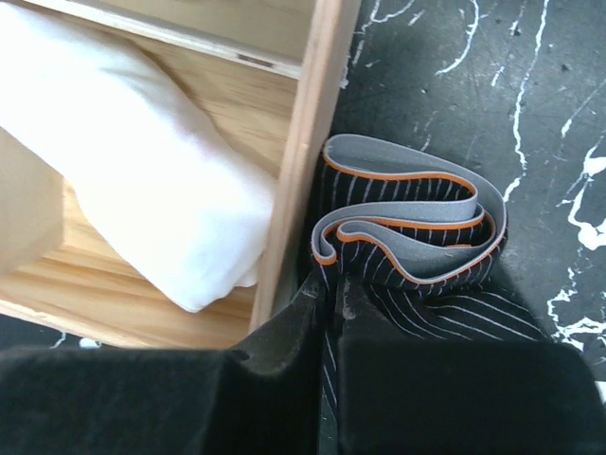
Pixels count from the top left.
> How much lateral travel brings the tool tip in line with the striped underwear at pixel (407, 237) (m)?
right 0.026 metres
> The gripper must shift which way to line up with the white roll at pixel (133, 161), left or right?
left
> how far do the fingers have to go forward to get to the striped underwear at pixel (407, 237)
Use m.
0.008 metres
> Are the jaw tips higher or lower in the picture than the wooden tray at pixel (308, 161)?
lower
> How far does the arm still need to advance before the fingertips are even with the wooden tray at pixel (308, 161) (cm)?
1.6 centimetres
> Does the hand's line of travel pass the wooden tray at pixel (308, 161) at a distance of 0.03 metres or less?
no
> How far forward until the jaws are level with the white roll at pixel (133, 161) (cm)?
2.4 centimetres
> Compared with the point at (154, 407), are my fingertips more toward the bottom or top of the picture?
top
